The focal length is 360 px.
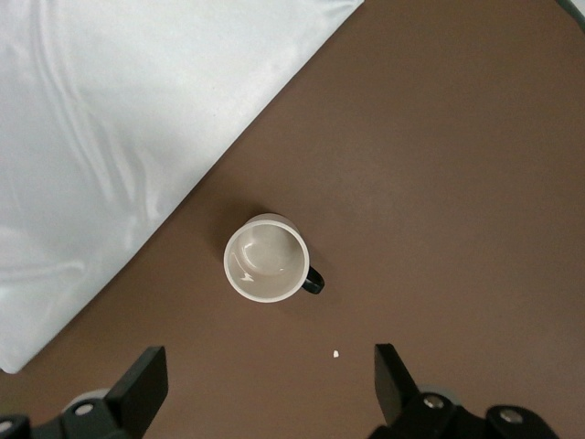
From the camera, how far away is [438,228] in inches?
18.92

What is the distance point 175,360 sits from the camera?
1.646 feet

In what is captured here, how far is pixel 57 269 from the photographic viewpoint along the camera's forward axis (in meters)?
0.473

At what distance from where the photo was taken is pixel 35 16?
1.390 feet

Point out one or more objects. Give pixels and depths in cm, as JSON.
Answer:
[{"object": "small white crumb", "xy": [336, 354], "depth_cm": 50.6}, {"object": "mug", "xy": [266, 259], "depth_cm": 48.1}]

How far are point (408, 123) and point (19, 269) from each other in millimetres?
553

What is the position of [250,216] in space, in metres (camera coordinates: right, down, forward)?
(-0.058, -0.006, 0.473)

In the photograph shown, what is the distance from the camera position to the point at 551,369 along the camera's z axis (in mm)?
518

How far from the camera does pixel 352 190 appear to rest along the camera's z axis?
0.470 metres

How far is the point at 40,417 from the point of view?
50.8 centimetres

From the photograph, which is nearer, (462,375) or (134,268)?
(134,268)

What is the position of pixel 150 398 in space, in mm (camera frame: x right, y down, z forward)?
(-54, 66, 131)

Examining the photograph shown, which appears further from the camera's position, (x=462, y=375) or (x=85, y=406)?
(x=462, y=375)

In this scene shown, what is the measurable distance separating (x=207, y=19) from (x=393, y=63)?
0.237m

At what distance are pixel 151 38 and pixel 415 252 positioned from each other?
0.438 metres

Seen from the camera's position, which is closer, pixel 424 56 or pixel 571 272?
pixel 424 56

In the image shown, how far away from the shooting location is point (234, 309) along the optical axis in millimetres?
493

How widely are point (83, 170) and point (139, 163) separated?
0.073 m
